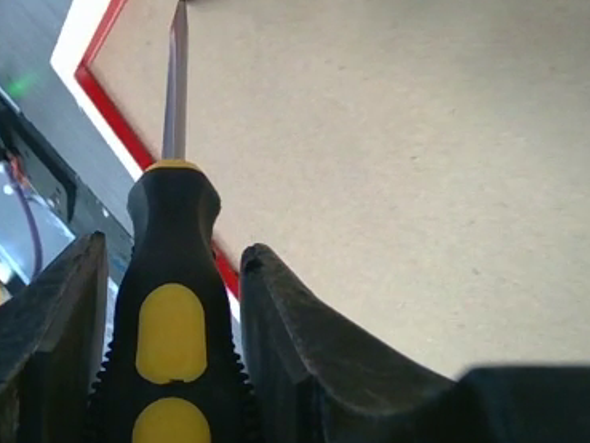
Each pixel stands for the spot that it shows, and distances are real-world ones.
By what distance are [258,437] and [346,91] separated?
0.421 ft

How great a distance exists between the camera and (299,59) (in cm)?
21.3

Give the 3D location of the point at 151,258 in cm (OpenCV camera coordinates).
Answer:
(-2.6, 0.7, 12.2)

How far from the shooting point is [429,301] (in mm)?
244

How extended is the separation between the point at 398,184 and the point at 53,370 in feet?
0.498

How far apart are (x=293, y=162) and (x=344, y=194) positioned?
23 mm

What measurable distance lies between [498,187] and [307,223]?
0.094 metres

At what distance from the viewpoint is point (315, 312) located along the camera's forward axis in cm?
10.1

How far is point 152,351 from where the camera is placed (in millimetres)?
108

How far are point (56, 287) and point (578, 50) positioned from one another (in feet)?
0.373

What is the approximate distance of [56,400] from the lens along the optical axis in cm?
8.0

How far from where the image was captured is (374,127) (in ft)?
0.680

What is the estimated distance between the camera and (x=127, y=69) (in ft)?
0.978

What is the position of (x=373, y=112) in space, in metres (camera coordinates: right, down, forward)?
(0.022, -0.032, 0.204)

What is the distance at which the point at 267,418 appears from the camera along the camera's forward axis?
0.090 meters

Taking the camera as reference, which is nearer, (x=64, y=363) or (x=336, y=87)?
(x=64, y=363)

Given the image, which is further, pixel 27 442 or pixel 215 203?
pixel 215 203

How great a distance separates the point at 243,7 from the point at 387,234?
0.088 m

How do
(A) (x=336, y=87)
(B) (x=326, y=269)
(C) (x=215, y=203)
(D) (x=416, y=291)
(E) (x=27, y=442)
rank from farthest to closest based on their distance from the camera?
(B) (x=326, y=269) > (D) (x=416, y=291) > (A) (x=336, y=87) > (C) (x=215, y=203) > (E) (x=27, y=442)

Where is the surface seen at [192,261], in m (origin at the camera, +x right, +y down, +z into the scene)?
(-0.018, 0.007, 0.123)

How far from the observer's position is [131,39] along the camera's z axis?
0.916ft

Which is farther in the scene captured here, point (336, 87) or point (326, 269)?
point (326, 269)

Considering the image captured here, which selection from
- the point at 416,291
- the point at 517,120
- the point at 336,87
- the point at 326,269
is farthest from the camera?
the point at 326,269
